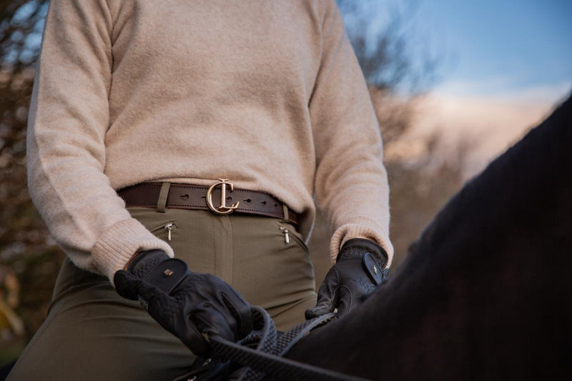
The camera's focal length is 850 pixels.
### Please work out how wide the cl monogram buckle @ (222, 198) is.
That'd be about 1.9 in.

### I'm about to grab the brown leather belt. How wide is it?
Best guess: 1.3 in.

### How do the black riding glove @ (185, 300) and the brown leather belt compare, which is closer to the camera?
I'd say the black riding glove.

